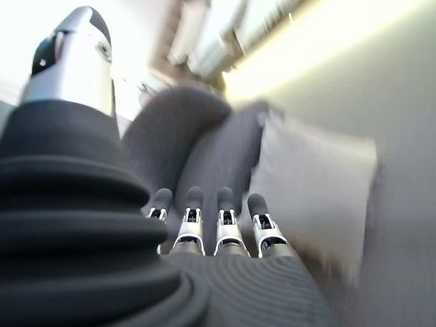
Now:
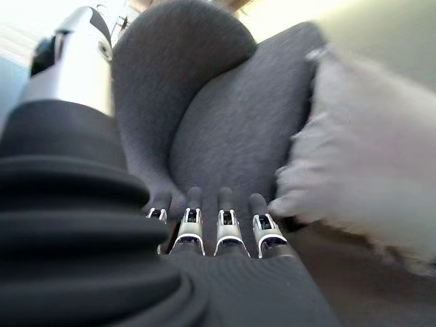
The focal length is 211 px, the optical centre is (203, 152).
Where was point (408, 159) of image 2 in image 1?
[324, 183]
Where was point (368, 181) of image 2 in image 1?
[300, 199]
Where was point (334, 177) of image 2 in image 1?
[278, 198]
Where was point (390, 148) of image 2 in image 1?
[311, 177]
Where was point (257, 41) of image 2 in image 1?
[230, 110]
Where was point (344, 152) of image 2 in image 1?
[282, 181]
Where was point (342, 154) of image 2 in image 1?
[281, 183]
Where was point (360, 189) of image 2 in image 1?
[295, 205]
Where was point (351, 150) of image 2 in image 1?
[286, 179]
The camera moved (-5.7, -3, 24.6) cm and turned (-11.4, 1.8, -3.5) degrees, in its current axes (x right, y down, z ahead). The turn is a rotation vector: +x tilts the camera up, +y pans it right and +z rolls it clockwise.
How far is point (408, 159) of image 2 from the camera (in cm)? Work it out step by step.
Match in image 1: (324, 183)
Lens distortion: too large to triangulate
Depth by eye ≈ 42.5 cm
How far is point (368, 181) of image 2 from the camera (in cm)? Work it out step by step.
Match in image 1: (300, 199)
Lens distortion: too large to triangulate
Depth by eye ≈ 42.5 cm
